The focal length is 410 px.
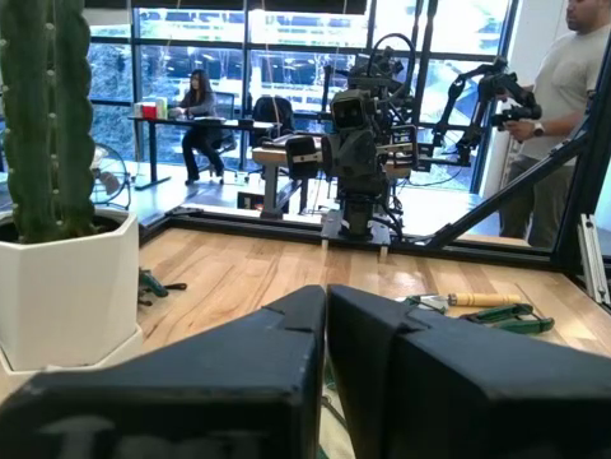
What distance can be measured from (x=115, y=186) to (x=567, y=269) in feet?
12.439

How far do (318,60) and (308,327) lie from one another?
4.839 meters

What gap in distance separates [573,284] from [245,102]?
174.32 inches

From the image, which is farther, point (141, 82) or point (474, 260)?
point (141, 82)

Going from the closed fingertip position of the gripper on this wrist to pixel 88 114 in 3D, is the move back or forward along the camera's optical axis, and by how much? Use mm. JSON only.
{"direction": "forward", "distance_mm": 235}

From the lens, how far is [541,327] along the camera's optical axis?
0.527 m

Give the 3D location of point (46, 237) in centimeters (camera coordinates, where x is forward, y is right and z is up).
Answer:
(33.9, -22.1, -0.7)

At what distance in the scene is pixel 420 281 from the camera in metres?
0.659

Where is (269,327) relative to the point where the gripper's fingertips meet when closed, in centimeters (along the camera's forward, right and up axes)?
(-3.9, -1.2, 0.3)

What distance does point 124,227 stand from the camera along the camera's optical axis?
0.361 meters

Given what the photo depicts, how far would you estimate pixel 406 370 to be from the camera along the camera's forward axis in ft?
0.206

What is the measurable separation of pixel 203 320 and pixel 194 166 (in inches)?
160.77

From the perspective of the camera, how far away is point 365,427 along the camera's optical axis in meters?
0.067

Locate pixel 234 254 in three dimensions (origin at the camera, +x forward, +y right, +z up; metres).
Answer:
(0.706, -0.123, -0.043)

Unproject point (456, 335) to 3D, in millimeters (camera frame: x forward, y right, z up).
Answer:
(64, 23, -16)

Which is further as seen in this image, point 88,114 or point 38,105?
point 88,114

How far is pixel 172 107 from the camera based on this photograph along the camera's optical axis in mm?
4537

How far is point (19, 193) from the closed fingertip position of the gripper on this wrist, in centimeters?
32.7

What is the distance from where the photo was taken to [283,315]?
7.8 cm

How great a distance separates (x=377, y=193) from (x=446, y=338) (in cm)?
70.2

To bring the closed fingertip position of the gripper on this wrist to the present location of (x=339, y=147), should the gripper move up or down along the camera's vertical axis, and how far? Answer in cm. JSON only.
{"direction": "up", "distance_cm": 15.8}

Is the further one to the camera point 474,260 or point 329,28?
point 329,28

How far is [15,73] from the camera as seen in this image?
0.298m

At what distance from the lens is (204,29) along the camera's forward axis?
4606 mm

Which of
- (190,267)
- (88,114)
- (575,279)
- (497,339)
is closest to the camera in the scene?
(497,339)

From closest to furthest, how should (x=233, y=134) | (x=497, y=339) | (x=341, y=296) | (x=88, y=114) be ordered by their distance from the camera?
(x=497, y=339) → (x=341, y=296) → (x=88, y=114) → (x=233, y=134)

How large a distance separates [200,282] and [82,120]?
30.8 cm
